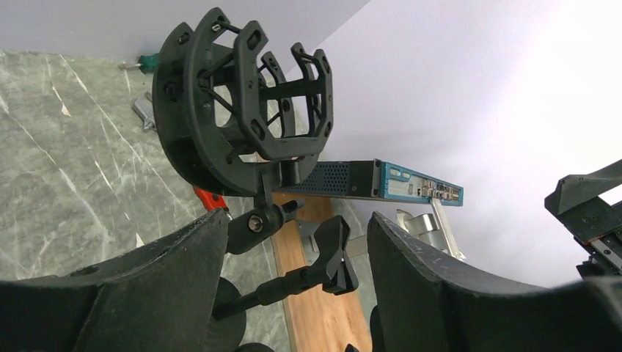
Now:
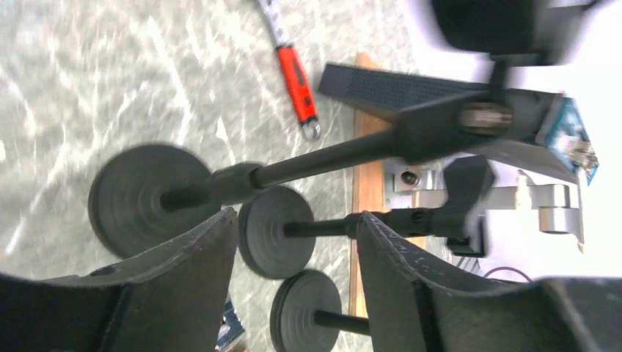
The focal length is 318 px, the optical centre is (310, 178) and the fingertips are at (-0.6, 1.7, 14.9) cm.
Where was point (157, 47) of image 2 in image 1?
[70, 189]
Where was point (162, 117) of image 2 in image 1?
[82, 247]
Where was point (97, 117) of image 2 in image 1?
[19, 264]
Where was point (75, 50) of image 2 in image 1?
out of view
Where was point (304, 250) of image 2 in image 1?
[236, 327]
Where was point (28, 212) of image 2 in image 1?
out of view
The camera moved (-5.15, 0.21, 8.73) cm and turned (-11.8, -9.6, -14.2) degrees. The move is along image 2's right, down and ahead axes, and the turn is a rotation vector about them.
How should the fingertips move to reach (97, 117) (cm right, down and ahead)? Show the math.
Match in image 1: (19, 264)
Lens distortion: small, but the point shifts too little to triangulate reliably
Depth ≈ 25.8 cm
Right of the camera ≈ -17.5 cm
Down from the camera ≈ -5.0 cm
Offset = (right, down, depth) - fingertips = (-17.5, -5.0, 25.8) - (-0.6, 1.7, 14.9) = (-16.9, -6.7, 10.9) cm
Between the fingers? no
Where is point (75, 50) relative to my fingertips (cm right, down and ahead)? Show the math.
Match in image 1: out of view, so can't triangulate
Depth ≈ 25.4 cm
Right of the camera ≈ -19.0 cm
Down from the camera ≈ -10.4 cm
Offset = (right, down, depth) - fingertips = (-19.0, -10.4, 25.4) - (-0.6, 1.7, 14.9) = (-18.4, -12.1, 10.5) cm
Between the fingers? no
